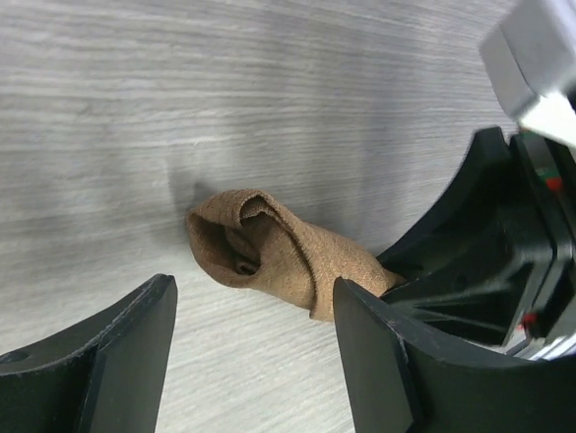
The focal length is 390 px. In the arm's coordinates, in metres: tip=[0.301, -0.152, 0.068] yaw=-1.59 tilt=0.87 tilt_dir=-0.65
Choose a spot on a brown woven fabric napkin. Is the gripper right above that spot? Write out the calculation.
Brown woven fabric napkin: pixel (249, 242)
Where the gripper would land: (206, 262)
Error right in the picture ≈ 0.019 m
Error up in the picture ≈ 0.008 m
Picture right, in the arm's axes = (cos(yaw), sin(yaw)) = (cos(-1.59), sin(-1.59)) = (-0.019, -1.000)
Picture up, in the arm's axes = (-sin(yaw), cos(yaw)) = (1.000, -0.019)
Move = error right · picture right + error up · picture up = 0.019 · (-0.019, -1.000) + 0.008 · (1.000, -0.019) = (0.008, -0.019) m
New position = tip + move = (0.301, -0.152) + (0.008, -0.019) = (0.309, -0.171) m
Length of the move = √(0.008² + (-0.019)²) = 0.021 m
Lined up (within 0.02 m)? 0.021 ≥ 0.02, so no
